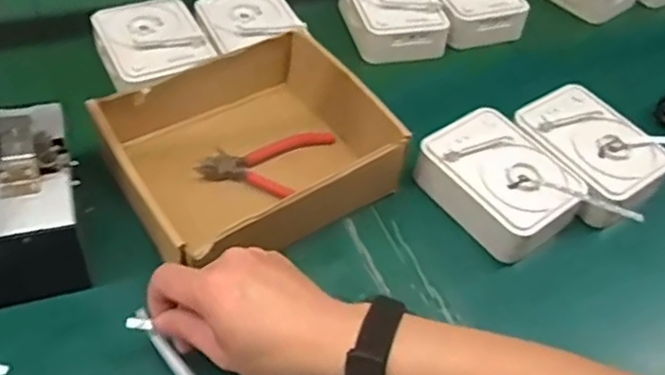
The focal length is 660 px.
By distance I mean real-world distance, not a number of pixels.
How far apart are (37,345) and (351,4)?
1.597ft

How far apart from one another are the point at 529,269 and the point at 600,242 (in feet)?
0.252

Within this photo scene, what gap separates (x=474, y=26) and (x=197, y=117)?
1.133 feet

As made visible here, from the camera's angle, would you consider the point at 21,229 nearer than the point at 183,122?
Yes

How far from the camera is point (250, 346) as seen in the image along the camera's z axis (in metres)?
0.386

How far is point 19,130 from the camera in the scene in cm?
46.4

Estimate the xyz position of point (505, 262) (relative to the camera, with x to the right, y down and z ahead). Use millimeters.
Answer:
(145, 63, 555)

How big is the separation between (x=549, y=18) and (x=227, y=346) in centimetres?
74.4

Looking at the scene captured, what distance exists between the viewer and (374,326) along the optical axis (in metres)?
0.412

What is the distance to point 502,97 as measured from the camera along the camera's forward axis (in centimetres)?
101.8

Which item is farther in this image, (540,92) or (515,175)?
(540,92)

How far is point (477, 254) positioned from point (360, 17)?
0.311m

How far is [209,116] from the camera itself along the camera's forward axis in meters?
0.601

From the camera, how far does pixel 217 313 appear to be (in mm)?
394

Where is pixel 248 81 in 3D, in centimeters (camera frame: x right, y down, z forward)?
(-7.9, -10.0, 62.3)

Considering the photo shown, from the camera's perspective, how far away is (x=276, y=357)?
382 mm

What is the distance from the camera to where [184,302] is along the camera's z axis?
1.356ft

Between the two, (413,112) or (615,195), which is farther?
(413,112)

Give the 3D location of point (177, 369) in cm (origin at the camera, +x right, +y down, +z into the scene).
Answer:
(-10.6, 12.4, 45.2)

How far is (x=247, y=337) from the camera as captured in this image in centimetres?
38.6

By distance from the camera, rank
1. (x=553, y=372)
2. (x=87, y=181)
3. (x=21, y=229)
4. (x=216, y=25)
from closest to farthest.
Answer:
1. (x=553, y=372)
2. (x=21, y=229)
3. (x=87, y=181)
4. (x=216, y=25)

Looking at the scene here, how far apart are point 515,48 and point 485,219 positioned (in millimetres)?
515

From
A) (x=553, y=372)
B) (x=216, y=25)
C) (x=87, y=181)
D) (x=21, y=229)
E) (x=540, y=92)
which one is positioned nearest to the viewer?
(x=553, y=372)
